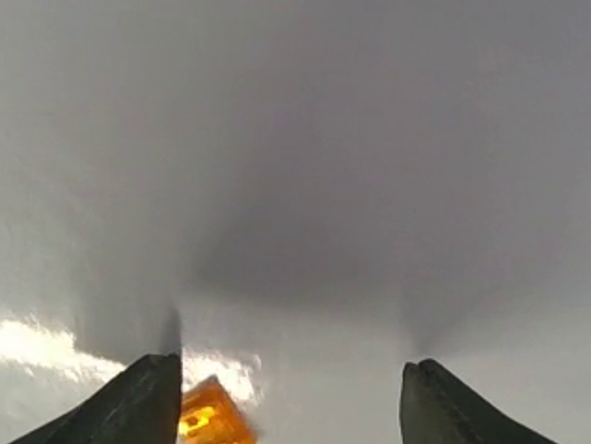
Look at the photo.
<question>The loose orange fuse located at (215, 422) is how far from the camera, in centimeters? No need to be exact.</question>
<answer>16 cm.</answer>
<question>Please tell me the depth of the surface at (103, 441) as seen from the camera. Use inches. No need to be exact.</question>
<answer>4 in.</answer>
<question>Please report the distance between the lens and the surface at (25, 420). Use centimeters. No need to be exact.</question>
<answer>15 cm.</answer>
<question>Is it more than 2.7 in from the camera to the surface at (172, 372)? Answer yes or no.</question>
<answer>Yes.</answer>
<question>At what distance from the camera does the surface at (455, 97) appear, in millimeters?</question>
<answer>134 mm.</answer>
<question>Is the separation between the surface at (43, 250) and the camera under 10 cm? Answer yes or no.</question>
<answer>No.</answer>
